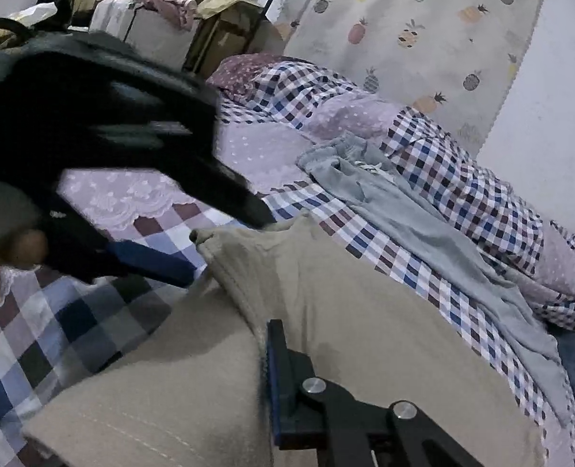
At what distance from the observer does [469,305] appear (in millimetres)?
447

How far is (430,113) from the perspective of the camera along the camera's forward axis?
1144mm

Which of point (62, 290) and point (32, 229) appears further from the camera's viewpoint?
point (62, 290)

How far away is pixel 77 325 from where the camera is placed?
142mm

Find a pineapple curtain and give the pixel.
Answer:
(432, 17)

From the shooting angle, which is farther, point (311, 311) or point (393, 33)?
point (393, 33)

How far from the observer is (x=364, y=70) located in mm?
1210

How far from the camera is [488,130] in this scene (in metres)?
1.03

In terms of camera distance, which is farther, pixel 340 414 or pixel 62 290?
pixel 62 290

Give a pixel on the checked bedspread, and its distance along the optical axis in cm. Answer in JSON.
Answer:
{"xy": [74, 327], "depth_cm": 14.1}

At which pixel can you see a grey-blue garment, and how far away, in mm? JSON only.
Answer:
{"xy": [408, 231], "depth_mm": 529}

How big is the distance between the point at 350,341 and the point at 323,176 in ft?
1.24

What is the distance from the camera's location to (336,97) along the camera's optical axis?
34.30 inches

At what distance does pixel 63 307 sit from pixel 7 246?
0.10 meters

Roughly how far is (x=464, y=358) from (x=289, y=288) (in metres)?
0.23

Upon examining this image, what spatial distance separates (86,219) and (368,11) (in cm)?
153.3

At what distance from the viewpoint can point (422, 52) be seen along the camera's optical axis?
41.76 inches

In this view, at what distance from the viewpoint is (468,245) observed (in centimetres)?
67.6

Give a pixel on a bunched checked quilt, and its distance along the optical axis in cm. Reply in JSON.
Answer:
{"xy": [480, 188], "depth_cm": 74.3}

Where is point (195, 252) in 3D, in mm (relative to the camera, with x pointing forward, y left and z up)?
(240, 78, -16)

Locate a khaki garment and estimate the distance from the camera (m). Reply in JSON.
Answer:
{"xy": [360, 327], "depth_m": 0.238}

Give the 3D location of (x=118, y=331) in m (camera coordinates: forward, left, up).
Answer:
(0.153, 0.104, -0.060)
